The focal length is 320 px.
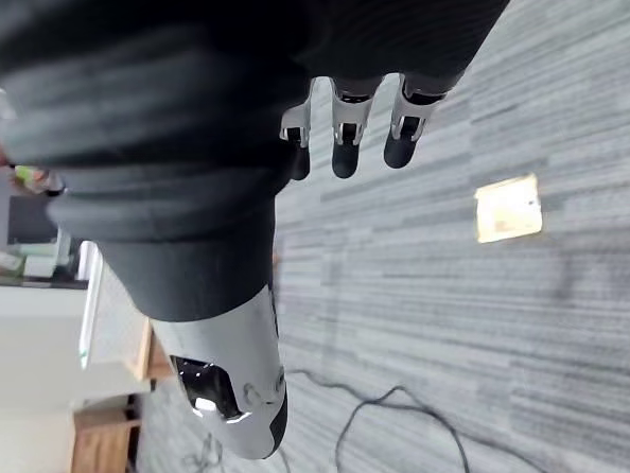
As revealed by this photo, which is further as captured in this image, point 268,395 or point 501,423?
point 501,423

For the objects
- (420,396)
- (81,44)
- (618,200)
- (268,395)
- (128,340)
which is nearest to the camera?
(81,44)

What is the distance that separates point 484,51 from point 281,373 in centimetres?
92.1

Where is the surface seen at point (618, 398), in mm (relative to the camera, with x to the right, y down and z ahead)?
(461, 246, 470)

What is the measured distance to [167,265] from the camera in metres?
0.066

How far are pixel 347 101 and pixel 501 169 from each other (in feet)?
2.216

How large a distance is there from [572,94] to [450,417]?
681 millimetres

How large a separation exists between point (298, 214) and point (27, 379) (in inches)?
82.57

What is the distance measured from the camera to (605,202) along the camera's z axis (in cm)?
53.7

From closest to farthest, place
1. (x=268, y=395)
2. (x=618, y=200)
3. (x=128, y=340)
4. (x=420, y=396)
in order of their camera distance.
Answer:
(x=268, y=395)
(x=618, y=200)
(x=420, y=396)
(x=128, y=340)

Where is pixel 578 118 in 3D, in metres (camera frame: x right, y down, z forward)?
(0.480, -0.215, 0.592)

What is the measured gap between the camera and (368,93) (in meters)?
0.123

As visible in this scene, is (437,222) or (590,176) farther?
(437,222)

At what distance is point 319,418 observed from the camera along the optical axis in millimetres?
970

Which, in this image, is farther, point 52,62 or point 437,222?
point 437,222

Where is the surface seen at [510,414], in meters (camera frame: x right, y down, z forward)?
(0.363, 0.330, 0.581)

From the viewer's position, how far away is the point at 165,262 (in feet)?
0.217

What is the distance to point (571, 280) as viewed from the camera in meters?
0.553

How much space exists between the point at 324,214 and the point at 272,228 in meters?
1.096

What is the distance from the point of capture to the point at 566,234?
0.570m

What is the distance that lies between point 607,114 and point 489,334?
0.445 meters

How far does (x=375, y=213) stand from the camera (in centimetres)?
95.4

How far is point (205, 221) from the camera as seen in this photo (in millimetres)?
61
